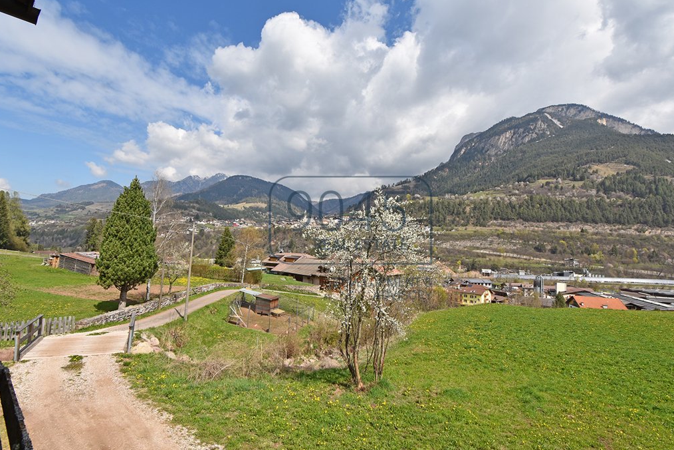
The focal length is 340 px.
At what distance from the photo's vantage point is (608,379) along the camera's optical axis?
15.2 meters

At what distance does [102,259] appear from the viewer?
24.2 m

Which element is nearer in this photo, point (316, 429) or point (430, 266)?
point (316, 429)

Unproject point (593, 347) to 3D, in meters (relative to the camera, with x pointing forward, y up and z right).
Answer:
(20.01, -7.16, 14.99)

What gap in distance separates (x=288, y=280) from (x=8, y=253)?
43343mm

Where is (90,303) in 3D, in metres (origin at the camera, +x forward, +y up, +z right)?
(27.49, -6.28, -19.94)

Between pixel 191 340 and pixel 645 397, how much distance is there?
23.1m

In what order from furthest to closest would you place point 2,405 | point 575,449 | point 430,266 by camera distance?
point 430,266 > point 575,449 > point 2,405

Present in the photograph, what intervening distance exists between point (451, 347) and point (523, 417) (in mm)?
8942

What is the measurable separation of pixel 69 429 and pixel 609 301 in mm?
70128

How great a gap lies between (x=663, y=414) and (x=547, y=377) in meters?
4.04

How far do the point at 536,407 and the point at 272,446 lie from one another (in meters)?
9.72

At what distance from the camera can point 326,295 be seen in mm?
14342

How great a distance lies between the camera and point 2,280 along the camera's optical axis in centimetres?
1677

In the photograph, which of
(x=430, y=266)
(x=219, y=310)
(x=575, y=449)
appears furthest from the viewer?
(x=219, y=310)

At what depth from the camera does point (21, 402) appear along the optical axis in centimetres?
1061

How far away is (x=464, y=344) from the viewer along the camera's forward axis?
69.7 feet

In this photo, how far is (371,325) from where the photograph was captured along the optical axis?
1746 centimetres

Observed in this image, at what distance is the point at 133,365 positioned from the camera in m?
14.4

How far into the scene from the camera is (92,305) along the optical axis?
26683 mm

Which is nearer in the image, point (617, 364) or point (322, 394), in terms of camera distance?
point (322, 394)

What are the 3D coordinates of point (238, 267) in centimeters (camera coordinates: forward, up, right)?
(5828, -718, -1691)

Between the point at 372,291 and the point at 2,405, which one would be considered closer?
the point at 2,405
